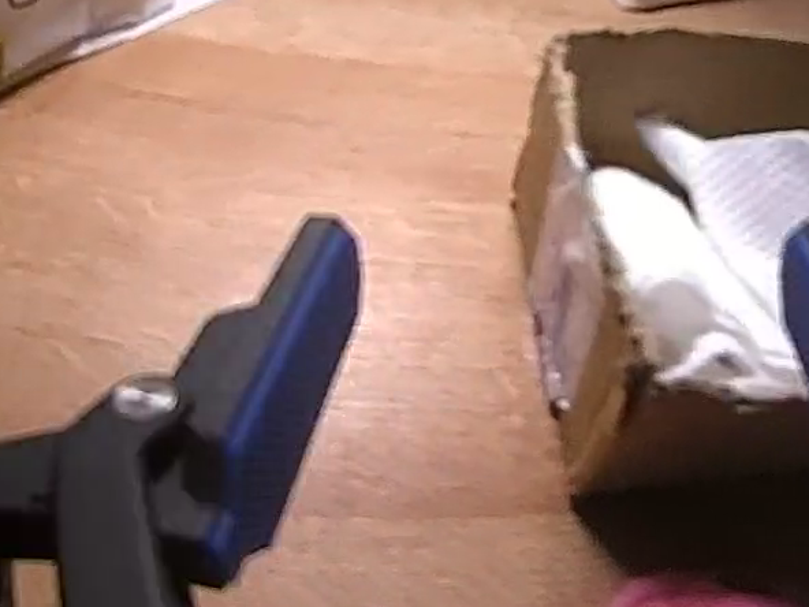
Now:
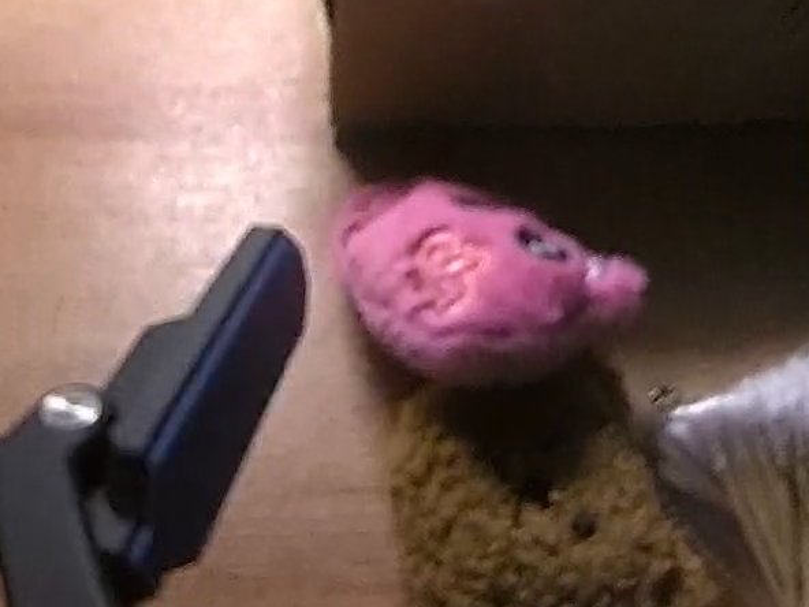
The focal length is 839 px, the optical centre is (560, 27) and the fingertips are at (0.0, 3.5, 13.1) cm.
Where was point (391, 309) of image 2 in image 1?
out of view
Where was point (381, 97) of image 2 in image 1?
[645, 474]
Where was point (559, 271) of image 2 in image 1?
out of view
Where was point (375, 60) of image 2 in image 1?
[655, 454]
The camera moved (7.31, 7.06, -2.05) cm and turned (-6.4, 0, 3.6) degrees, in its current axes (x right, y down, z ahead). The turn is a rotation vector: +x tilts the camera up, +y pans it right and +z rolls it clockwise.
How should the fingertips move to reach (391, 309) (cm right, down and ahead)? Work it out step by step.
In image 1: out of view, so can't triangulate
Depth by eye ~ 15.3 cm
Right of the camera ~ -3.3 cm
Down from the camera ~ 5.4 cm
From the fingertips = (right, down, depth) - fingertips = (-3.3, 5.4, 15.3) - (0.0, 3.5, 13.1) = (-3.3, 1.9, 2.2) cm
Between the fingers? no
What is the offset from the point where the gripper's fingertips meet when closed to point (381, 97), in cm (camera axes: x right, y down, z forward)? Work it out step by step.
In image 1: (645, 474)
Lens distortion: large, but it has little effect on this depth
With the camera's turn undone = (645, 474) rotated by (6.4, 0, -3.6) degrees = (664, 354)
Parallax in x = 664 - 381 = 283 px
Pixels from centre = 664 - 560 = 104 px
Depth = (focal length * move right - pixels from centre * move ahead) / parallax = (839 * 7.31 - 104 * (-2.05)) / 283 = (6133.09 - (-213.2)) / 283 = 6346.29 / 283 = 22.4 cm
Right of the camera = (x - centre x) * depth / focal length = (381 - 560) * 22.4 / 839 = -4.8 cm
Down from the camera = (y - centre y) * depth / focal length = (97 - 27) * 22.4 / 839 = 1.9 cm
From the fingertips = (right, down, depth) - fingertips = (-4.8, 1.9, 22.4) - (0.0, 3.5, 13.1) = (-4.8, -1.6, 9.3) cm
Between the fingers? no
